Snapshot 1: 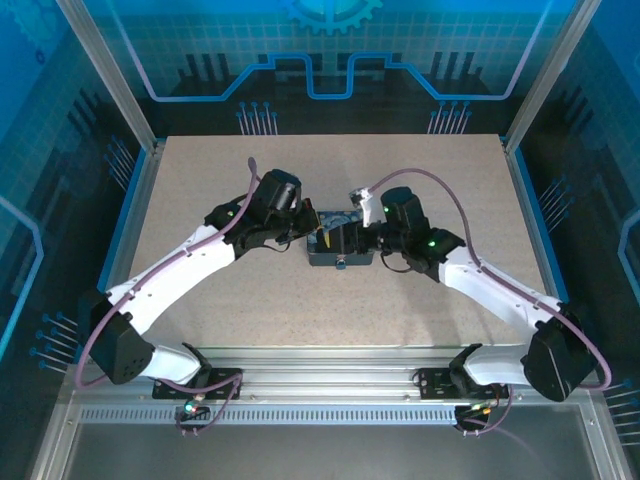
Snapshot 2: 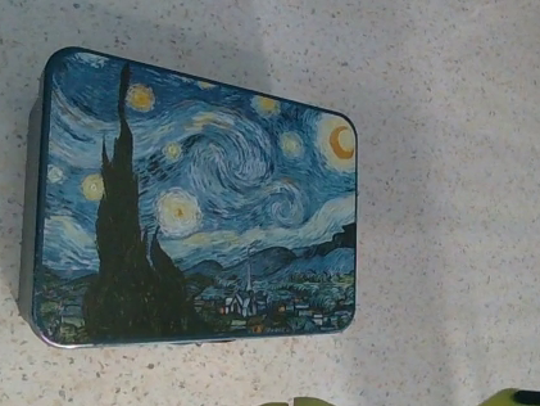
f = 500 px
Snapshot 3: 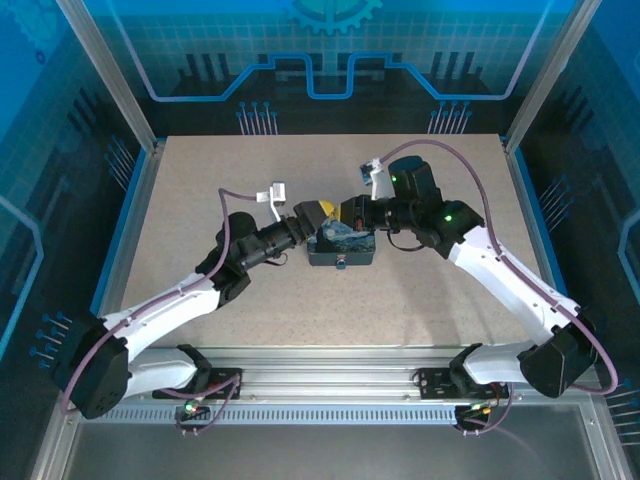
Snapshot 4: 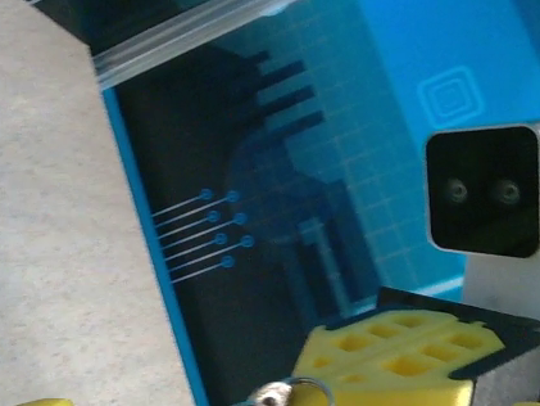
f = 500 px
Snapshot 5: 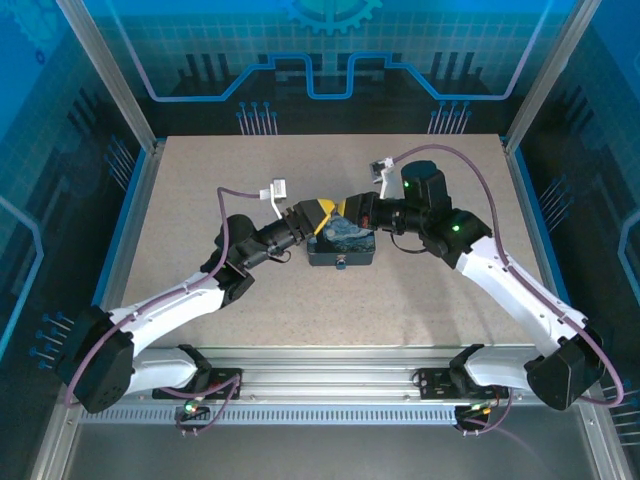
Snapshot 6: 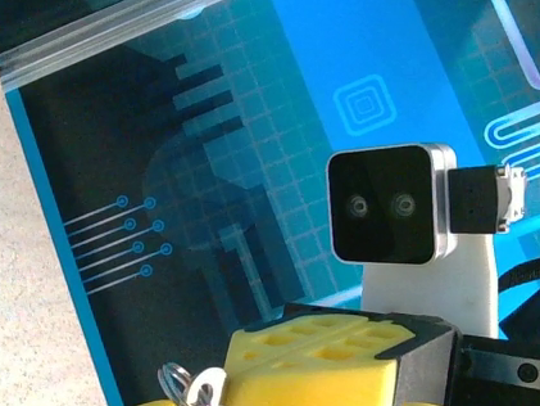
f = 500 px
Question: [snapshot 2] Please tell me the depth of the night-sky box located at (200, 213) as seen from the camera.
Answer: 24.4 centimeters.

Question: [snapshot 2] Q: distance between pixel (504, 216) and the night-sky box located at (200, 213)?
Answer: 38.3 centimeters.

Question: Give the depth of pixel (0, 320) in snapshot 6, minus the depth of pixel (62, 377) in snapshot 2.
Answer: 24.5 centimeters.

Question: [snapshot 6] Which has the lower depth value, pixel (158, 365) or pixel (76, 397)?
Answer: Pixel (76, 397).

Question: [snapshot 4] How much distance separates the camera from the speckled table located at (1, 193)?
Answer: 48.0 centimeters.

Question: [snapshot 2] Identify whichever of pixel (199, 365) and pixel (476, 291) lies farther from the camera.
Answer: Pixel (476, 291).

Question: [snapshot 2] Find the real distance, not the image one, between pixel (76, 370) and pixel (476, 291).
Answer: 36.6 centimeters.

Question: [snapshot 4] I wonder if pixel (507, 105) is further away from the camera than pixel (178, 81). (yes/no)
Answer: No.

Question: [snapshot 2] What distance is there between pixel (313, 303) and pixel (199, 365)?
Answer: 9.2 centimeters.

